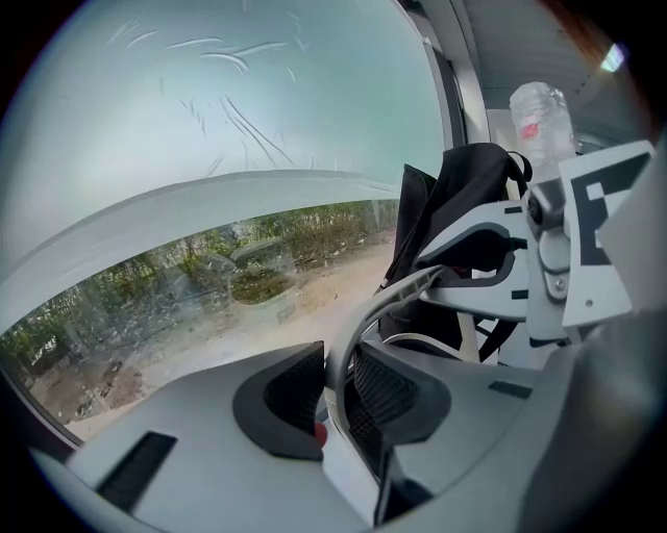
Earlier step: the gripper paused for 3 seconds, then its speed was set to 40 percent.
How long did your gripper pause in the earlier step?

3 seconds

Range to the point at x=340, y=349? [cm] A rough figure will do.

9 centimetres

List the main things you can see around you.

Gripper parts, a window, a black bag, a clear plastic bottle, greenery outside

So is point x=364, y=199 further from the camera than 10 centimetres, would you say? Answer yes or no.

Yes

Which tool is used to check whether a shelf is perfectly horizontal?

A spirit level

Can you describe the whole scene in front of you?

A pale grey gripper with black pads fills the lower part of the view, beside a large window whose upper part is covered by a pale shade. Through the clear part of the window there is bare, sandy ground and a row of green plants. To the right are a black bag and a clear plastic bottle.

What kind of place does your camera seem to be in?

It seems to be inside a vehicle, next to a large window.

